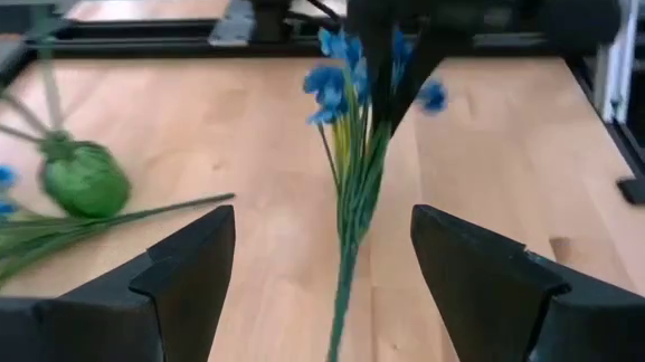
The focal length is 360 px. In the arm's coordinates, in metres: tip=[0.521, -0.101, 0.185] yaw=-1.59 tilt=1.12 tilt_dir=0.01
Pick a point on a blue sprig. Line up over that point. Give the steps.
Blue sprig: pixel (360, 151)
Going straight down, the gripper lands: below the picture
Error right in the picture ≈ 0.031 m
Error up in the picture ≈ 0.108 m
Picture right, in the arm's axes = (cos(yaw), sin(yaw)) = (cos(-1.59), sin(-1.59)) = (-0.019, -1.000)
Picture up, in the arm's axes = (-sin(yaw), cos(yaw)) = (1.000, -0.019)
Move = error right * picture right + error up * picture up = 0.031 * (-0.019, -1.000) + 0.108 * (1.000, -0.019) = (0.107, -0.033) m
New position = tip + move = (0.521, -0.101) + (0.107, -0.033) = (0.628, -0.134) m
Length of the move = sqrt(0.107^2 + (-0.033)^2) = 0.112 m
Lined up already (within 0.02 m)? 0.112 >= 0.02, so no
